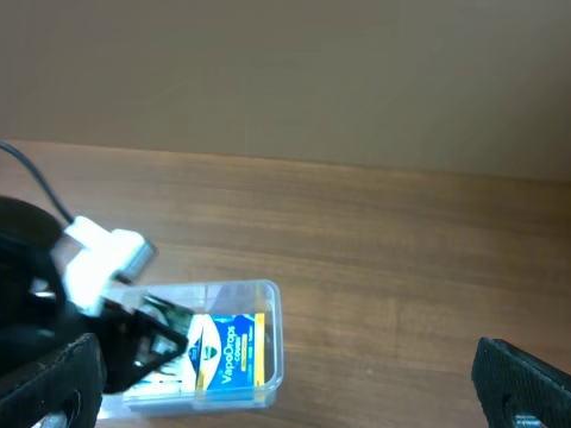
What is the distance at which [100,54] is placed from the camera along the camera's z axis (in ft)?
2.155

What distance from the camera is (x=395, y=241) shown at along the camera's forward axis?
0.627 m

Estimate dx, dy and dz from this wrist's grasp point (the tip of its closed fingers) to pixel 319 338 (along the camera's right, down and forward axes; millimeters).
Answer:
(43, 134, 428)

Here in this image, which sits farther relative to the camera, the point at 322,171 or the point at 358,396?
the point at 322,171

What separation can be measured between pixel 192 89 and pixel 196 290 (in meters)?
0.362

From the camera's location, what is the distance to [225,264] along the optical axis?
612 mm

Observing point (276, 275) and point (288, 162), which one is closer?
point (276, 275)

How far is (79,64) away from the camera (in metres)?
0.679

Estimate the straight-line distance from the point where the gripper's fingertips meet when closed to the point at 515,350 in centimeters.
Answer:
4.9

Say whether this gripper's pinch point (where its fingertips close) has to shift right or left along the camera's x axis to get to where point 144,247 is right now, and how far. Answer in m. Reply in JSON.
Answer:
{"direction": "left", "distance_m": 0.130}

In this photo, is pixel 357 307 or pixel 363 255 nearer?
pixel 357 307

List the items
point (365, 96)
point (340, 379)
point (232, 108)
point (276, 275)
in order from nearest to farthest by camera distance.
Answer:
point (340, 379) → point (276, 275) → point (365, 96) → point (232, 108)

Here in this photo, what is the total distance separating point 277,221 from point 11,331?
0.447 meters

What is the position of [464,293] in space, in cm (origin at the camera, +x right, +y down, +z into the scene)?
(26.5, 11.7, 55.9)

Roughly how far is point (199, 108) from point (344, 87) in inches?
10.53

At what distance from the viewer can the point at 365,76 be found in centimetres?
61.0

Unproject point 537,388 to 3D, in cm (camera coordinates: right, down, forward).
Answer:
(4.7, 3.3, 7.0)

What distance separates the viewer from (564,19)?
49.6 centimetres

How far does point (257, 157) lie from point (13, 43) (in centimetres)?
46.0

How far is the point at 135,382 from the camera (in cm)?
32.5

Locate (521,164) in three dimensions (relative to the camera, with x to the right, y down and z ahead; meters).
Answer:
(0.435, -0.091, 0.692)

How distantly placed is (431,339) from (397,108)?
371mm

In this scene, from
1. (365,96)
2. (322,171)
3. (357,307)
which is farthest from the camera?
(322,171)

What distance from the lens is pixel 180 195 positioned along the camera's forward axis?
0.719 m

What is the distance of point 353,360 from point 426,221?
28.1 centimetres

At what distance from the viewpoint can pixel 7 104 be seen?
2.549ft

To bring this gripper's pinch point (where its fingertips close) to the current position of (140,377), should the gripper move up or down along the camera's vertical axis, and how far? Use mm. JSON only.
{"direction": "down", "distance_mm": 106}
